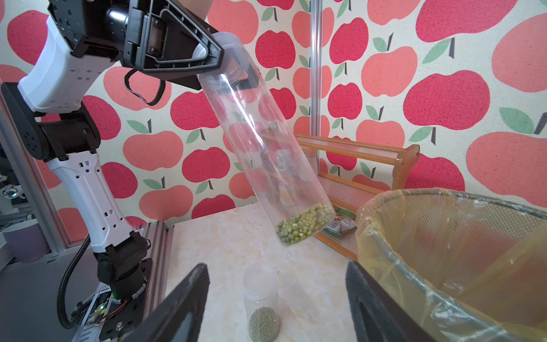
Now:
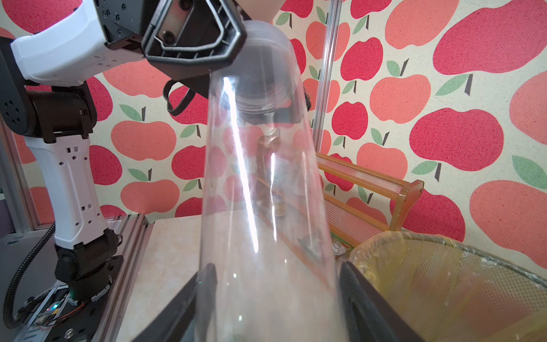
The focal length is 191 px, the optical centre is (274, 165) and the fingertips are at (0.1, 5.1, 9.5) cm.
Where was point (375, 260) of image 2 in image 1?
[379, 215]
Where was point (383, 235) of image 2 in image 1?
[384, 194]
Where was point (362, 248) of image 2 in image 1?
[366, 205]
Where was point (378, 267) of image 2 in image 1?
[382, 221]
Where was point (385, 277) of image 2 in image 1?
[391, 231]
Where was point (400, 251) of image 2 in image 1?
[402, 206]
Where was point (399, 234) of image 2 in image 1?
[399, 191]
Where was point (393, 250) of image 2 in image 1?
[395, 205]
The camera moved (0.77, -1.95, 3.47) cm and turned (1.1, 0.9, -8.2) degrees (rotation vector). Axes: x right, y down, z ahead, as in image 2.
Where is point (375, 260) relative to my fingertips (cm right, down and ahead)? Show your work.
In image 1: (379, 215)
Lens distortion: small, but non-square pixels can throw off triangulation
Depth by eye ≈ 24.5 cm
Right of the camera ≈ 12.9 cm
Down from the camera ≈ 11.4 cm
From the fingertips = (right, down, depth) - fingertips = (12.9, 11.4, 24.5) - (0.1, 5.1, 9.5) = (12.8, 6.3, 15.0) cm
Between the fingers? no
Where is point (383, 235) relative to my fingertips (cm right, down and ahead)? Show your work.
In image 1: (384, 194)
Lens distortion: small, but non-square pixels can throw off triangulation
Depth by eye ≈ 27.1 cm
Right of the camera ≈ 15.4 cm
Down from the camera ≈ 9.3 cm
From the fingertips = (right, down, depth) - fingertips = (15.4, 9.3, 27.1) - (0.1, 5.1, 9.5) = (15.3, 4.2, 17.6) cm
Between the fingers? no
